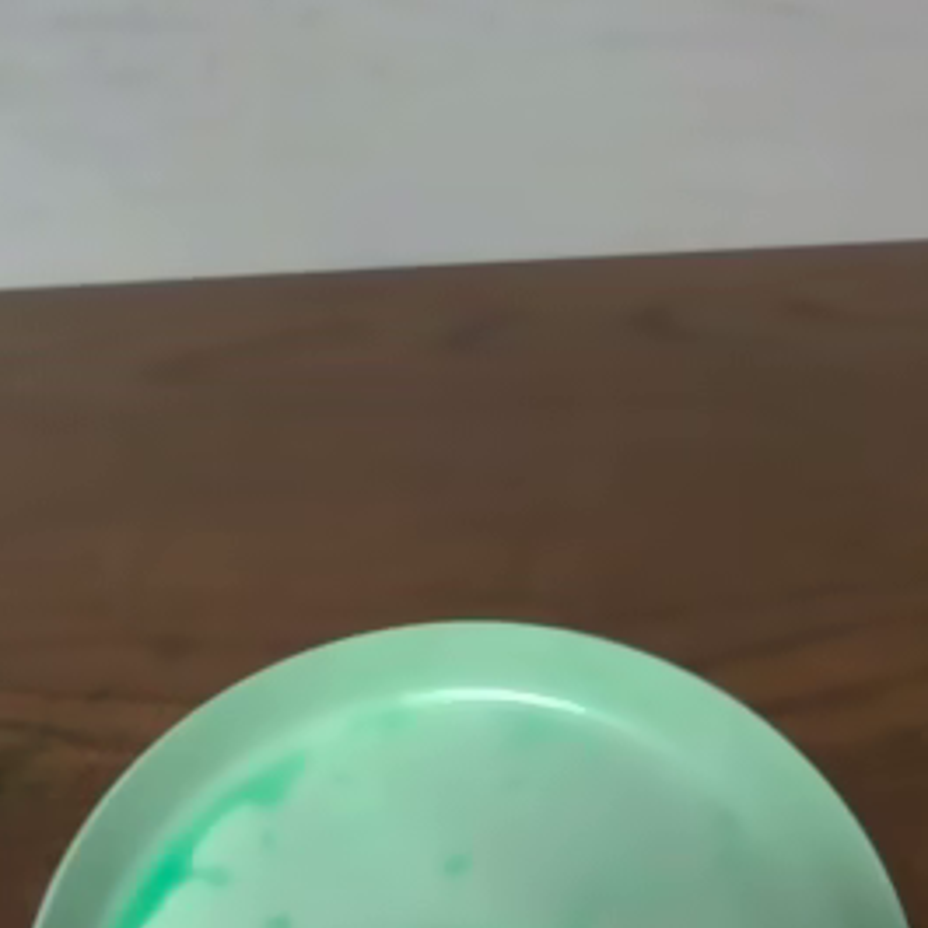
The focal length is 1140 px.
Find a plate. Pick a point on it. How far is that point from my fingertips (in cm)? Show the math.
Where the fingertips would meet: at (404, 833), depth: about 9.5 cm
Plate: at (467, 842), depth: about 28.1 cm
Forward = object depth - fingertip depth = 28.1 - 9.5 = 18.6 cm
Right of the fingertips: about 1.5 cm
Down from the fingertips: about 7.1 cm
Distance = sqrt(forward^2 + right^2 + down^2) = sqrt(18.6^2 + 1.5^2 + 7.1^2) = 20.0 cm
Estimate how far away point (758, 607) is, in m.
0.365
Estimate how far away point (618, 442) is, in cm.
45.6
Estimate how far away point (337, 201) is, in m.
0.604
